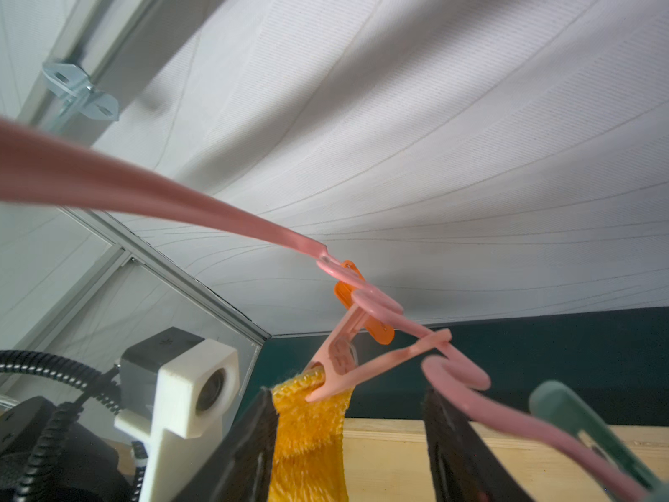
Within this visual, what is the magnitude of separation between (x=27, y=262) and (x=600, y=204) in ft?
2.693

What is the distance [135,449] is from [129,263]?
0.542m

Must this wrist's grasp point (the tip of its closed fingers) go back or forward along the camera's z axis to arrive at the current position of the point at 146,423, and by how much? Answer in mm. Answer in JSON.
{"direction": "forward", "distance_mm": 53}

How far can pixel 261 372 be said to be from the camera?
2.360 ft

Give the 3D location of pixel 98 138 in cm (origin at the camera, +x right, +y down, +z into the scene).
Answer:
(-34.3, -15.3, 42.2)

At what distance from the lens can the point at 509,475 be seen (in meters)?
0.061

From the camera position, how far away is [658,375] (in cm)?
33.1

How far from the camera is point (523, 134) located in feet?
0.846

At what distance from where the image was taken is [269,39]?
261 millimetres

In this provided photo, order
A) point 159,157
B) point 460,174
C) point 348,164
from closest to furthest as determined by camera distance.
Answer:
point 460,174
point 348,164
point 159,157

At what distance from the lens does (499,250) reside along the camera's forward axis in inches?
14.75

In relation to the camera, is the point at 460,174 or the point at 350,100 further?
the point at 460,174

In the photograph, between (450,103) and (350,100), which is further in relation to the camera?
(350,100)

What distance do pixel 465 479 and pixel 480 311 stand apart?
47.6cm

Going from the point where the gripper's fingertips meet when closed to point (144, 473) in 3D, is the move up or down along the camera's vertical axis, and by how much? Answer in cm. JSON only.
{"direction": "down", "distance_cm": 6.6}

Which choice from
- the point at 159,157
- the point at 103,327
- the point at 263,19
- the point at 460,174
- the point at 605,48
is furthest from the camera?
the point at 103,327

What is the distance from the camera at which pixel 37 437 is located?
14.8cm

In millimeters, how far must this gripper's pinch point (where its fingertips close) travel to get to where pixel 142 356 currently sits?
116

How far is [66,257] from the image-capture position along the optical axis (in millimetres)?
527

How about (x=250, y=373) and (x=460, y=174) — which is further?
(x=250, y=373)

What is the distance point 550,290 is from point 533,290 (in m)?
0.021

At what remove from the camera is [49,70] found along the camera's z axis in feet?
0.869

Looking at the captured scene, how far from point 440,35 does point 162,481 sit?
0.332 meters

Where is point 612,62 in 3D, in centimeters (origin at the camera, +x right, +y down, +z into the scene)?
(21.3, -13.5, 20.3)

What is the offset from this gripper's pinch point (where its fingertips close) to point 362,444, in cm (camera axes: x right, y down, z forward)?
(4.3, 25.0, 37.4)

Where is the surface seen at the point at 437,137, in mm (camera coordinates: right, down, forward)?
(106, -108, 282)

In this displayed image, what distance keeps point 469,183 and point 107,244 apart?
2.164ft
